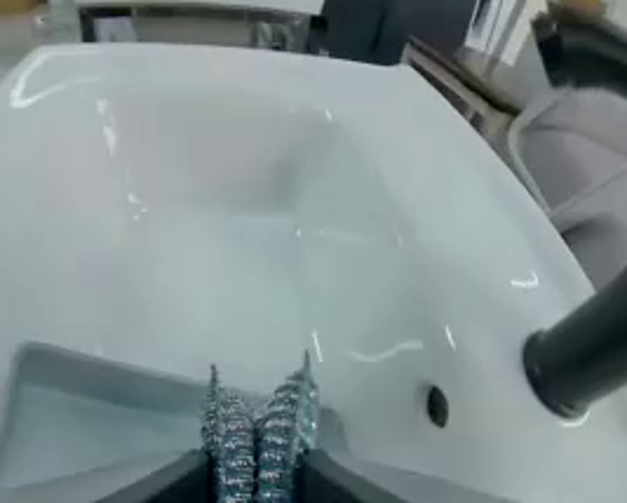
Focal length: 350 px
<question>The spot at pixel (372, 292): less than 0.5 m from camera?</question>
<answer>Yes</answer>
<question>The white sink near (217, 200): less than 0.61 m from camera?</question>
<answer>Yes</answer>
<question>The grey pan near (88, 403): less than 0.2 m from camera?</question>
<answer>Yes</answer>
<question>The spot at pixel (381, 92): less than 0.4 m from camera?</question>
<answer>Yes</answer>
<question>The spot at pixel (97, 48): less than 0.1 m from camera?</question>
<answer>No</answer>
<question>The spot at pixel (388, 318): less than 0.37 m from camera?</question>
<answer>Yes</answer>
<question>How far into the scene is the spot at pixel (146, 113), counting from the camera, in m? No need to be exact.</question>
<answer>0.26 m</answer>
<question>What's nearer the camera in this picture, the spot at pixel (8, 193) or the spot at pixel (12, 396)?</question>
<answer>The spot at pixel (12, 396)</answer>
